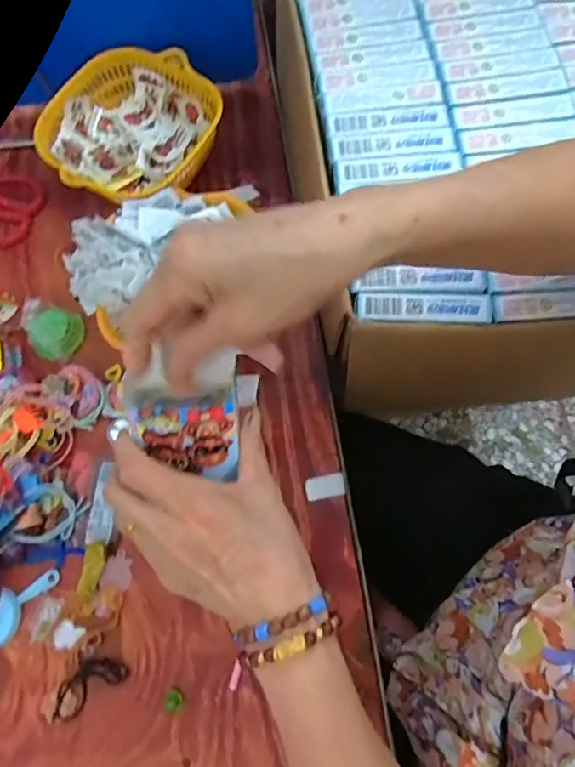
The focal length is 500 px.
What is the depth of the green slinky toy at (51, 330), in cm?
44.6
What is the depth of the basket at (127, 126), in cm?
48.0
